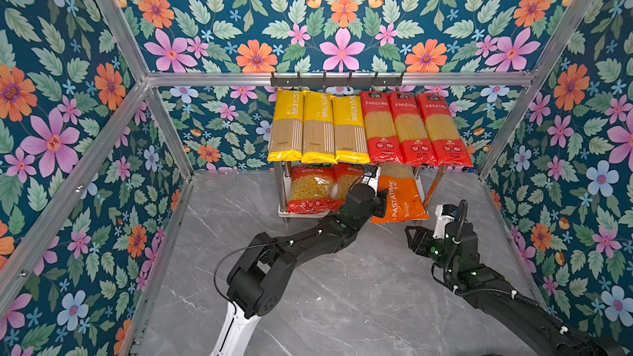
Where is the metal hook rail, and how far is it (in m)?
(350, 82), 0.933 m
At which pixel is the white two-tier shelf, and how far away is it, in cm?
(282, 211), 103.0 cm
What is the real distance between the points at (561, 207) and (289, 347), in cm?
85.8
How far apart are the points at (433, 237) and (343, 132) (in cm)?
35.3
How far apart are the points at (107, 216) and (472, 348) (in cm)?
104.5
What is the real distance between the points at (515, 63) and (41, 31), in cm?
119.3
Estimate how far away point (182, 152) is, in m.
1.189
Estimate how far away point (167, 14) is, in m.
0.819
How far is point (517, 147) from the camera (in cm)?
106.6
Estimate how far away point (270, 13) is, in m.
0.811
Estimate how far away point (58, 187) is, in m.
0.667
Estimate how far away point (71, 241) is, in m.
0.714
